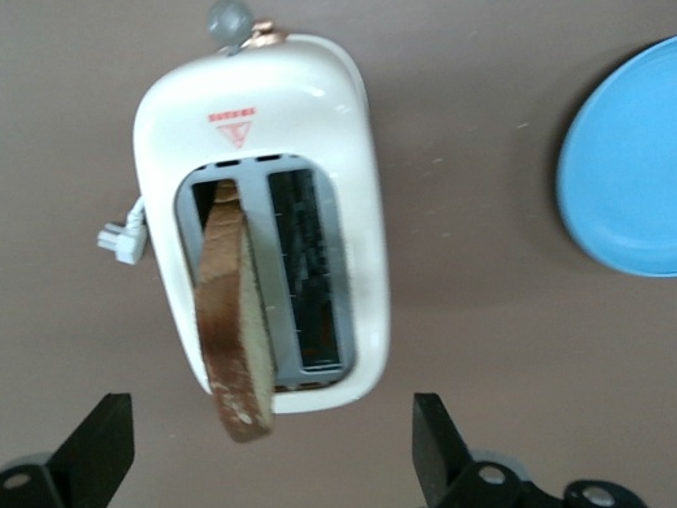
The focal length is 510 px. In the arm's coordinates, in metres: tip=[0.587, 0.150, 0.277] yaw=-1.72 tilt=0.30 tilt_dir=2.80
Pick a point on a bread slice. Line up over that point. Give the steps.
Bread slice: at (233, 334)
Where the gripper would land: (301, 234)
Error right in the image: about -0.025 m
Error up in the image: about -0.009 m
Image right, in the arm's axes = (cos(yaw), sin(yaw)) = (cos(-1.72), sin(-1.72)) = (-0.149, -0.989)
Image up, in the arm's axes = (-sin(yaw), cos(yaw)) = (0.989, -0.149)
Move = error right * image right + error up * image up = -0.025 * (-0.149, -0.989) + (-0.009) * (0.989, -0.149) = (-0.005, 0.026) m
Target = tip + move = (0.587, 0.150) + (-0.005, 0.026) = (0.582, 0.176) m
Distance to move = sqrt((-0.005)^2 + 0.026^2) = 0.026 m
Lined up before the move (within 0.02 m)? 0.026 >= 0.02, so no
